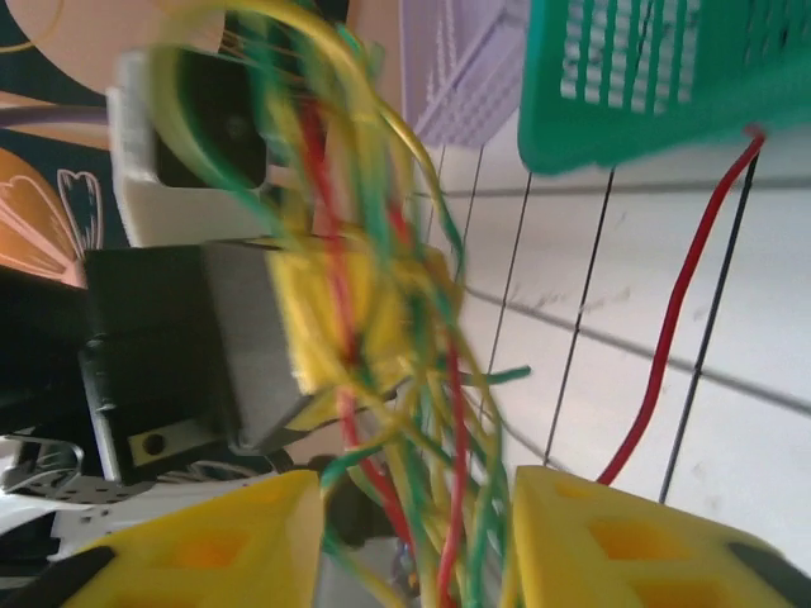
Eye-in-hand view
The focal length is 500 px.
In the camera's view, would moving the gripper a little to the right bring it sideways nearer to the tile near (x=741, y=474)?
yes
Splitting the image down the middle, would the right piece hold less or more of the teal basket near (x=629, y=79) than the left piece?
more
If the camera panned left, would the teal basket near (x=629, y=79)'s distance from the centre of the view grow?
yes
